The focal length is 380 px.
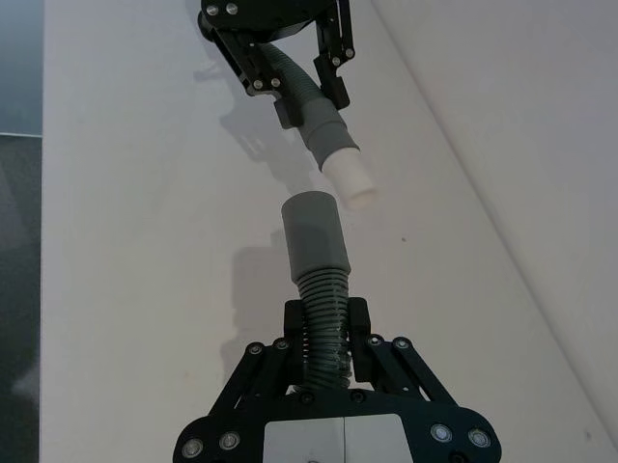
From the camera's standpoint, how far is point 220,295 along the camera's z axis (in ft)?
0.956

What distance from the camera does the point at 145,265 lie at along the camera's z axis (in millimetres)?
283

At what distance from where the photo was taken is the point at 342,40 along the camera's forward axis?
219mm

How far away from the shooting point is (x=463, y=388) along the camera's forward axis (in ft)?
1.082

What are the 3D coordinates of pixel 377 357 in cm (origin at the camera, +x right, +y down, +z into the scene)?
(2.5, 4.7, 14.1)

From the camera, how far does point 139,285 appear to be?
27.6 centimetres

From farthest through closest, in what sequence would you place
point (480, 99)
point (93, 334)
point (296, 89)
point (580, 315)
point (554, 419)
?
1. point (480, 99)
2. point (580, 315)
3. point (554, 419)
4. point (93, 334)
5. point (296, 89)

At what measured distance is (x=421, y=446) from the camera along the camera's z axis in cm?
9.6

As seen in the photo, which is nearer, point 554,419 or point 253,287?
point 253,287

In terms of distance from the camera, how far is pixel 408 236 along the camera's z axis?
37.8 centimetres

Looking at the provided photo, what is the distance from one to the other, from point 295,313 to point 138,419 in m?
0.157

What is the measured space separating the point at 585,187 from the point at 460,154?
0.490ft

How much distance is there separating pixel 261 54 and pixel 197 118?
6.78 inches

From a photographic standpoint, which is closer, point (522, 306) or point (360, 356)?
point (360, 356)

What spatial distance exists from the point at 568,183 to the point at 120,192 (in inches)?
17.71

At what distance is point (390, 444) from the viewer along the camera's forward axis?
0.096 meters

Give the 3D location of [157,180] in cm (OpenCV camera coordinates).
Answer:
(-12.7, -4.2, 31.4)

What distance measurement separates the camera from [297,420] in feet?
0.341

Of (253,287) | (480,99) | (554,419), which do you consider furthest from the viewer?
(480,99)

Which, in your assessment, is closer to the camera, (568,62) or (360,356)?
(360,356)

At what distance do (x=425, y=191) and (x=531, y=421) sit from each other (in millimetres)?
240

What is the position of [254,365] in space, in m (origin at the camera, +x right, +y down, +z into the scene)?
(-0.021, 0.049, 0.139)

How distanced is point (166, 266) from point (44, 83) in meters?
0.194
